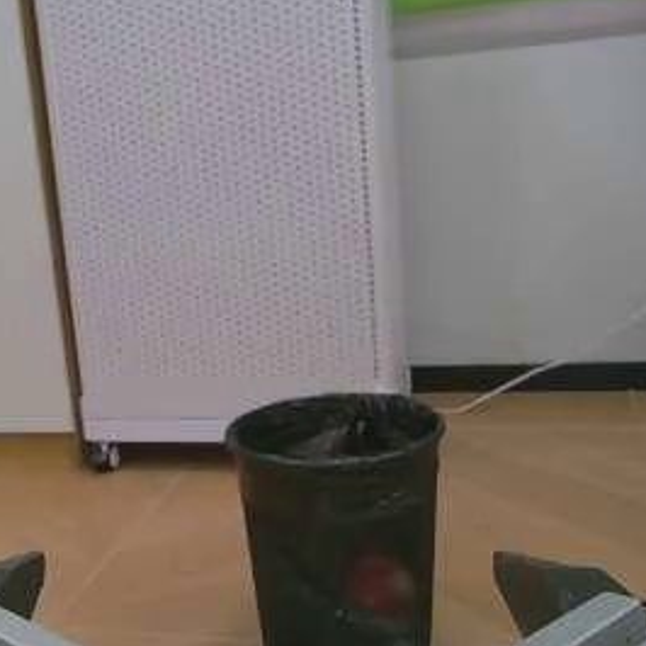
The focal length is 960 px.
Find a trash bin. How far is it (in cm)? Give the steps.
Pixel: (341, 469)
Opposite edges: (246, 522), (433, 522)
Size in pixels = 433 - 246 = 187 px
True size ≈ 19.3 cm
Depth = focal length · true size / size in pixels = 960 · 19.3 / 187 = 99.1 cm
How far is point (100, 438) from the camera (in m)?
1.72
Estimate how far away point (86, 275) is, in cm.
165.3
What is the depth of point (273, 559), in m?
1.00
